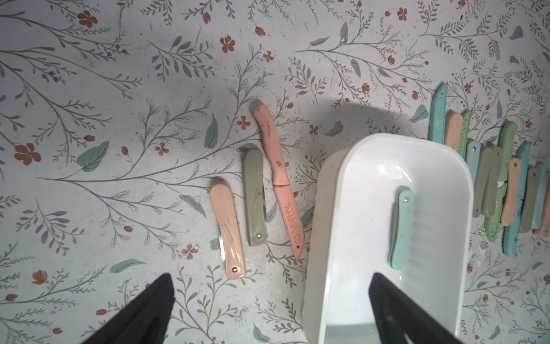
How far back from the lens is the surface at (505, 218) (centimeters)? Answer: 32.1 cm.
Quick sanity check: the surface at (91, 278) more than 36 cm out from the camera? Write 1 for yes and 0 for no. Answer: 0
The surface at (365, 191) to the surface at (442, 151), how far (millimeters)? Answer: 86 mm.
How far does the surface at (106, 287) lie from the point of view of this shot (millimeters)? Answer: 192 mm.
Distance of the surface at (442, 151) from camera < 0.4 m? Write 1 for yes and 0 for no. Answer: 1
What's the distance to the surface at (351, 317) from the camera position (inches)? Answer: 10.2 in.
